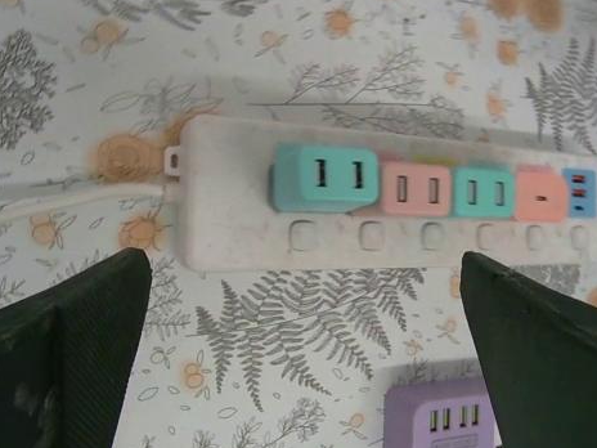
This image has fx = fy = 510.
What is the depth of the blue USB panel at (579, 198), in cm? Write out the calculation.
Actual size: about 3.4 cm
Edge pixels: (579, 169), (579, 218)
Size in pixels = 218 - 169 = 49 px
Depth = focal length * actual size / size in pixels = 510 * 3.4 / 49 = 35.4 cm
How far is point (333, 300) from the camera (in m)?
0.306
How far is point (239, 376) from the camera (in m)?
0.282
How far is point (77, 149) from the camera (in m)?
0.254
